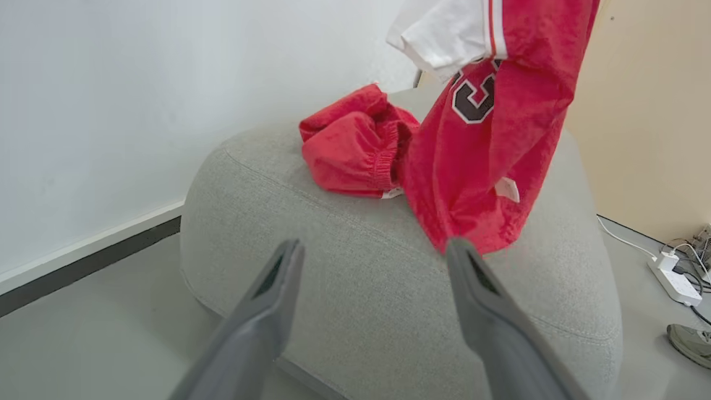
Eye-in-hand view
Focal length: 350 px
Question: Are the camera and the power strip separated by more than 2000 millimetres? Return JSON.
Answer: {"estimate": false}

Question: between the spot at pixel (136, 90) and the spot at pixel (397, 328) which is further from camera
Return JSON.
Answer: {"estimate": "spot at pixel (136, 90)"}

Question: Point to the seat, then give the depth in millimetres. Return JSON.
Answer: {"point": [374, 322], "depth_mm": 371}

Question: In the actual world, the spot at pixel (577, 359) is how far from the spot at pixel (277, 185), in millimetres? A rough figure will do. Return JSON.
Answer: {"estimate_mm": 364}

